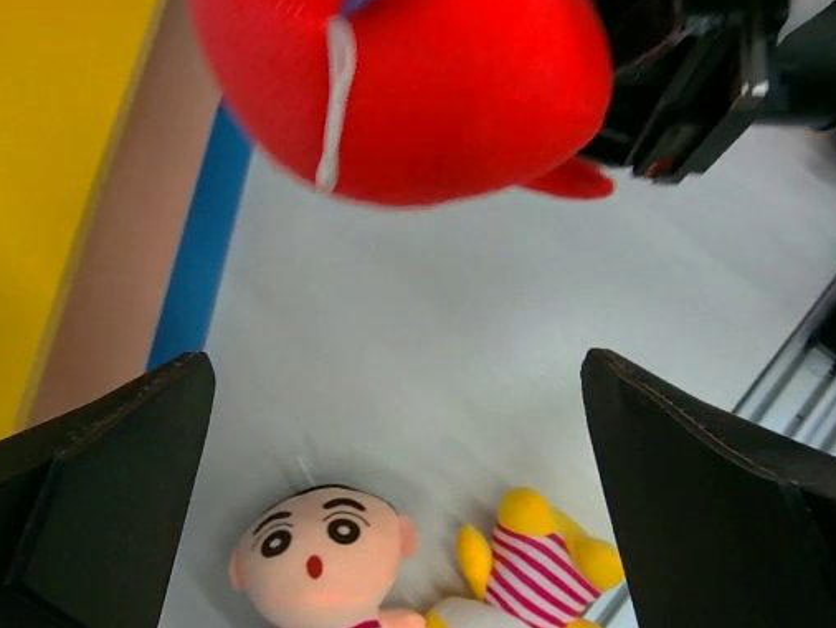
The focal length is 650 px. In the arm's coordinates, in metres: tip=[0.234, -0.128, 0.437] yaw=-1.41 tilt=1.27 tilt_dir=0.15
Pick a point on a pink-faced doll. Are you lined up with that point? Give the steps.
Pink-faced doll: at (318, 564)
Going straight down, the gripper lands at: (388, 500)
Offset right in the picture ≈ -0.048 m
Offset up in the picture ≈ -0.045 m
Picture right, in the arm's axes = (cos(yaw), sin(yaw)) = (cos(-1.41), sin(-1.41)) = (0.160, -0.987)
Picture up, in the arm's axes = (-sin(yaw), cos(yaw)) = (0.987, 0.160)
Move = offset right × picture right + offset up × picture up = -0.048 × (0.160, -0.987) + (-0.045) × (0.987, 0.160) = (-0.052, 0.040) m
Target = tip + move = (0.234, -0.128) + (-0.052, 0.040) = (0.182, -0.088) m
Length of the move = √((-0.052)² + 0.040²) = 0.066 m
Lined up (within 0.02 m)? 0.066 ≥ 0.02, so no
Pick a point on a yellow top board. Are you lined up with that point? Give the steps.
Yellow top board: at (9, 4)
Going straight down, the gripper lands at: (388, 500)
Offset right in the picture ≈ -0.218 m
Offset up in the picture ≈ 0.249 m
Picture right, in the arm's axes = (cos(yaw), sin(yaw)) = (cos(-1.41), sin(-1.41)) = (0.160, -0.987)
Picture up, in the arm's axes = (-sin(yaw), cos(yaw)) = (0.987, 0.160)
Move = offset right × picture right + offset up × picture up = -0.218 × (0.160, -0.987) + 0.249 × (0.987, 0.160) = (0.211, 0.255) m
Target = tip + move = (0.234, -0.128) + (0.211, 0.255) = (0.445, 0.127) m
Length of the move = √(0.211² + 0.255²) = 0.331 m
Lined up (within 0.02 m)? 0.331 ≥ 0.02, so no
